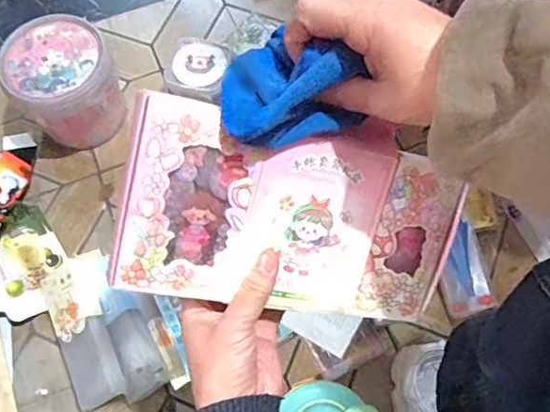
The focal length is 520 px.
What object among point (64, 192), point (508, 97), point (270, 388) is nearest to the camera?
point (508, 97)

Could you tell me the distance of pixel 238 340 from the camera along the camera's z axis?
0.345m

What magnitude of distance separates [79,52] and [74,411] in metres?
0.481

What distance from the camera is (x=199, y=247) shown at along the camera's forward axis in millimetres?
349

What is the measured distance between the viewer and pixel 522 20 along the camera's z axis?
0.840 feet

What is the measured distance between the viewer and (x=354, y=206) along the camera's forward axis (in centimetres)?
37.7

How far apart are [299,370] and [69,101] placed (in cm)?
47.1

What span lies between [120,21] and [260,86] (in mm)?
673

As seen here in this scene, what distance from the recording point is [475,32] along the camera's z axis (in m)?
0.265

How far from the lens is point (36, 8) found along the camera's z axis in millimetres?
927

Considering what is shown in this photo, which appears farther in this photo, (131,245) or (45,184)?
(45,184)

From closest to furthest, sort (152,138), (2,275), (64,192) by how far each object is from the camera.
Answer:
(152,138), (2,275), (64,192)

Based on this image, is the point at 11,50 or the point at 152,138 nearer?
the point at 152,138

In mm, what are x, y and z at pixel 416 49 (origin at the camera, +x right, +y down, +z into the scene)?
(74, -82, 285)

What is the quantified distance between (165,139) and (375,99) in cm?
12.8

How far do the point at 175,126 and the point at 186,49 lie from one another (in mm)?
518

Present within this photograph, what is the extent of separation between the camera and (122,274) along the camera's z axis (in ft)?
1.089

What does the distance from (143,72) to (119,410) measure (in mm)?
526

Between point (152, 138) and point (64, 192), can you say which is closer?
point (152, 138)

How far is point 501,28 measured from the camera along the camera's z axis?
0.858 feet

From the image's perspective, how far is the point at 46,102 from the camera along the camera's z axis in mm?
694

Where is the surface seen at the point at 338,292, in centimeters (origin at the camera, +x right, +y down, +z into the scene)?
(4.7, 6.5, 39.0)

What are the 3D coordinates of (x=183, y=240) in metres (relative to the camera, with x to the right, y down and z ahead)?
(-0.061, 0.023, 0.343)
